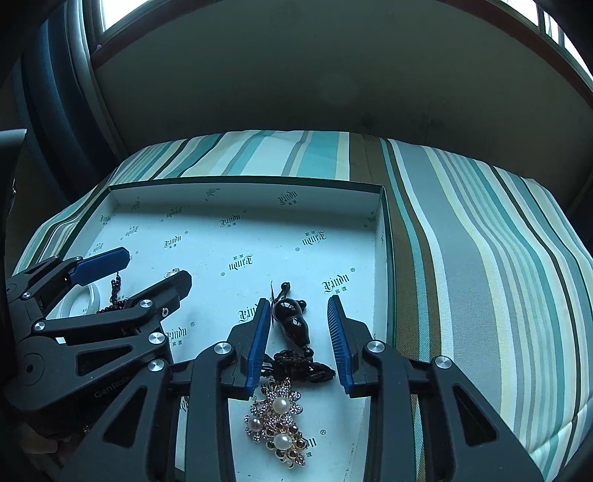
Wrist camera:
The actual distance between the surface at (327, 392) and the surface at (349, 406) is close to 1.6 cm.
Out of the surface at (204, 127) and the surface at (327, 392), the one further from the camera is the surface at (204, 127).
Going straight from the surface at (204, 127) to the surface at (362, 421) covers 75.0 cm.
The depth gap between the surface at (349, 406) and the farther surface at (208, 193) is 9.7 cm.
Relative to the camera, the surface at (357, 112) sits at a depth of 49.3 cm.
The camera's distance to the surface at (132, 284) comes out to 16.2 cm.
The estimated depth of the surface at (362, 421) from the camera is 9.6 cm.
